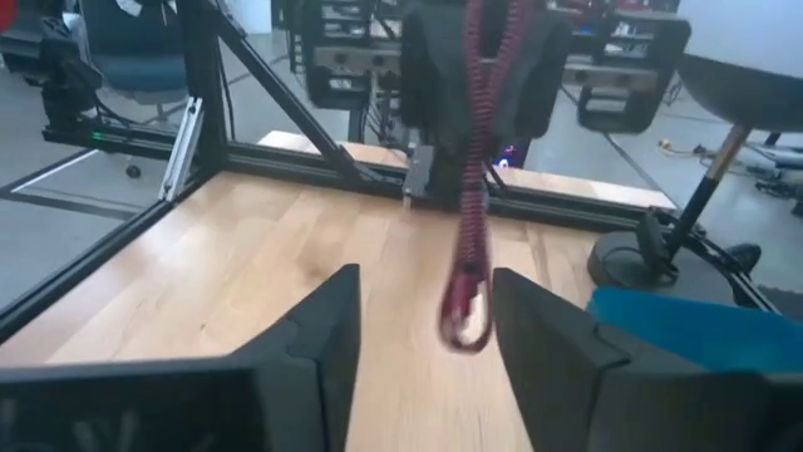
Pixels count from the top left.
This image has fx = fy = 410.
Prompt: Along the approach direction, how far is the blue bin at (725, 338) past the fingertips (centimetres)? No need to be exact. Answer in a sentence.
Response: The blue bin is 23 cm ahead.

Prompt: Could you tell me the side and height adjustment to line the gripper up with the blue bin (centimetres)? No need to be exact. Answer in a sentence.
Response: Shift it 30 cm to the right and 18 cm down.

